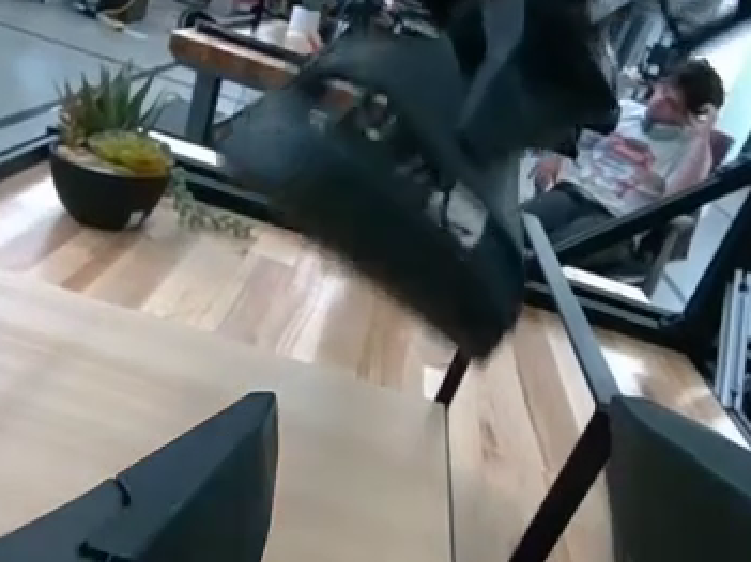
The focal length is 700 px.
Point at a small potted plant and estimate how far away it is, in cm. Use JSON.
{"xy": [110, 163], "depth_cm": 59.1}
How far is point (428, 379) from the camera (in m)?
0.563
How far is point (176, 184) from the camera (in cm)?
68.8
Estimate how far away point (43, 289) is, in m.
0.423
